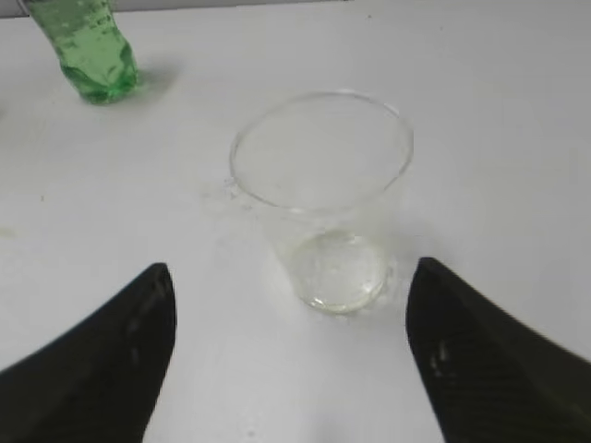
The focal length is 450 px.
1. To center the gripper's aim on the bottle, which vertical direction in the camera picture?
Up
2. Should the hand be moved left or right to match up with the bottle?
Left
